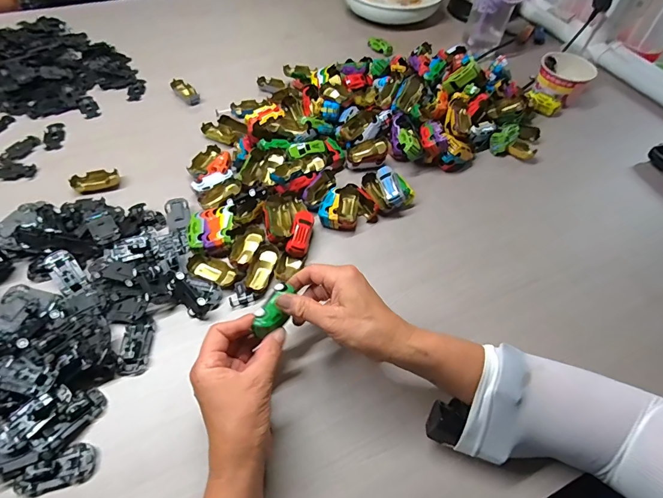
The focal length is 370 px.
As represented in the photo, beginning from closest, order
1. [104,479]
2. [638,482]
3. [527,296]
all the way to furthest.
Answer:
[638,482] → [104,479] → [527,296]

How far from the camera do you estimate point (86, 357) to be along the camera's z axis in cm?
37.4

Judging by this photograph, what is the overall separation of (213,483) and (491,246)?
0.455 m

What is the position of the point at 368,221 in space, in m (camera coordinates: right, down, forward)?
(0.055, -0.041, 0.543)

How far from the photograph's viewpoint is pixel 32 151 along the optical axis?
582mm

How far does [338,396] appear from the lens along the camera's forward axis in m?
0.398

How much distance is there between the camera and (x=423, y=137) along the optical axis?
23.14 inches

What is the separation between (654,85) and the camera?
68.6 centimetres

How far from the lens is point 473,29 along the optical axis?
80.2cm

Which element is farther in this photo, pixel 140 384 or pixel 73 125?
pixel 73 125

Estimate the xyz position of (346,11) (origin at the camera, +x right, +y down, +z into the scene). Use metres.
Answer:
(0.036, -0.573, 0.893)

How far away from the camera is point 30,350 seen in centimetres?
37.8

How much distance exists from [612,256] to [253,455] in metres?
0.556

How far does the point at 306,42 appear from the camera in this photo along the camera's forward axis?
82.1 cm

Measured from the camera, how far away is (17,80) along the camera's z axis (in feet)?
2.148

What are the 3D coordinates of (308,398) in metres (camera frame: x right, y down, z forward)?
(-0.025, 0.160, 0.395)

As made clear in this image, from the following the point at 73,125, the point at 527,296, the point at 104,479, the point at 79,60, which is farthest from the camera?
the point at 79,60

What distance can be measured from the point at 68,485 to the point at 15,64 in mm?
725

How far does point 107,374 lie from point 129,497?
12.1cm

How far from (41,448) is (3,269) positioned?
0.234 meters

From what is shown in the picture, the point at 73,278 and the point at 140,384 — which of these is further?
the point at 73,278

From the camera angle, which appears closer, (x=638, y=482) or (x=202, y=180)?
(x=638, y=482)

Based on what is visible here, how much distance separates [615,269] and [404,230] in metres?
0.308
